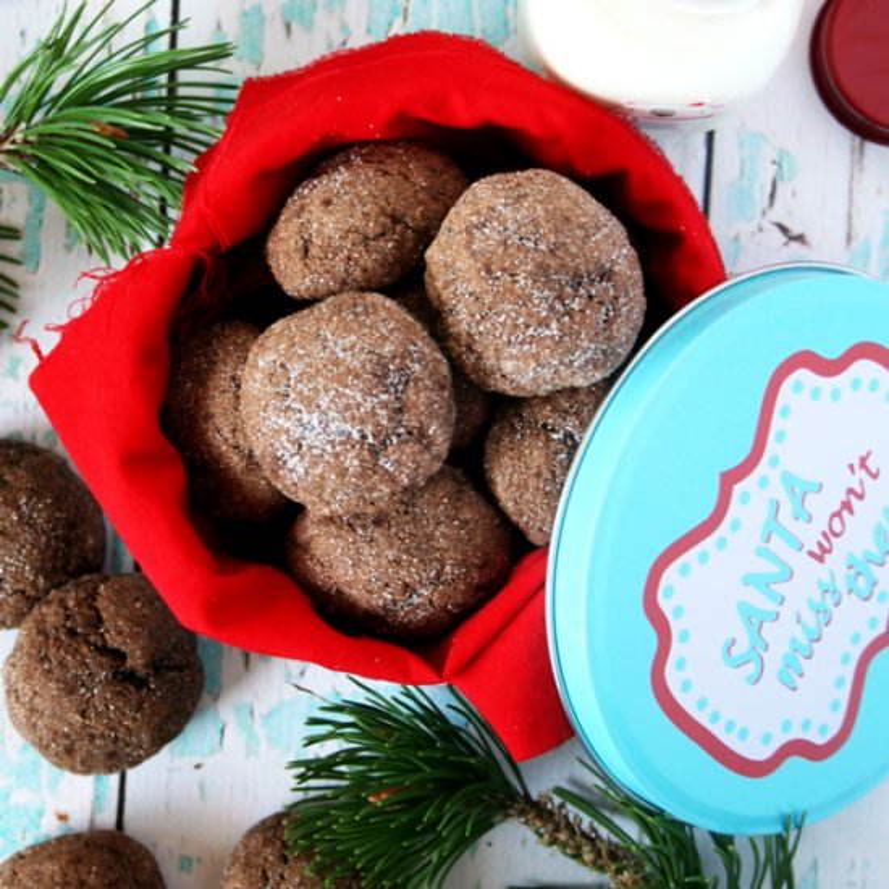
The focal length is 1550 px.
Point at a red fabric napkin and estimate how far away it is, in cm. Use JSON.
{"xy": [244, 207], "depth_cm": 45.5}
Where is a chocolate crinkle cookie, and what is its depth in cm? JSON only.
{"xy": [534, 285], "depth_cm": 41.7}
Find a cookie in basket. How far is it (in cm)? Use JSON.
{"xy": [404, 561], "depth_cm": 44.5}
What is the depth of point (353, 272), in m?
0.439
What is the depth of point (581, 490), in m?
0.420
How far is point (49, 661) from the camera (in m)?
0.484
